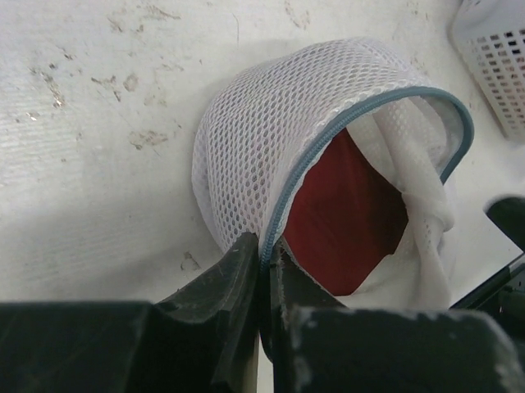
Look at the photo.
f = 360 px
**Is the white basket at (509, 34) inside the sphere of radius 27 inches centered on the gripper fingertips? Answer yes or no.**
yes

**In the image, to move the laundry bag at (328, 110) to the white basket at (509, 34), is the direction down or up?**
up

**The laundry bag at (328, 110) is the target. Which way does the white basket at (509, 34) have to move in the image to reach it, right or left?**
left

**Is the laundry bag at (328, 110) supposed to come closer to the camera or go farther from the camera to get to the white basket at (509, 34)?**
farther

